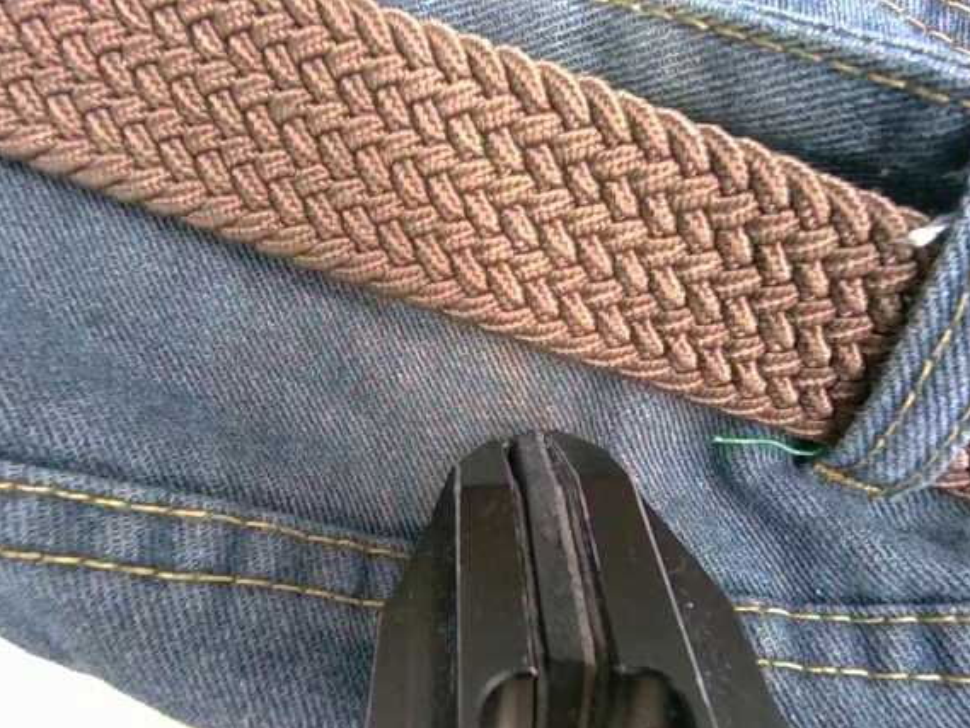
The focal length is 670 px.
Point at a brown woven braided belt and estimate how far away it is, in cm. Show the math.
Position in the image: (438, 169)
Endpoints: (381, 292), (468, 37)
Size in pixels = √((468 - 381)² + (292 - 37)²) = 269 px
Real size ≈ 3.4 cm
Depth = focal length · real size / size in pixels = 670 · 3.4 / 269 = 8.5 cm
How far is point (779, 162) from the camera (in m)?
0.081
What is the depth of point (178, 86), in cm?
8.1
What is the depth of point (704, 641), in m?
0.060
